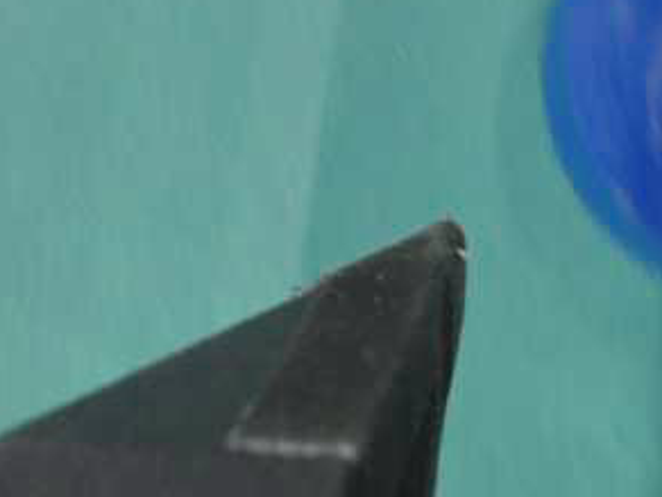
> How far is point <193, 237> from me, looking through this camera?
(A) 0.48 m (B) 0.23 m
B
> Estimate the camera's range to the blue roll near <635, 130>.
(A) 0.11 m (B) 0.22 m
B
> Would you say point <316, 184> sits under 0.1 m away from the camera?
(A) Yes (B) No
B
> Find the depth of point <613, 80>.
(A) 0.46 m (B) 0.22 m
B
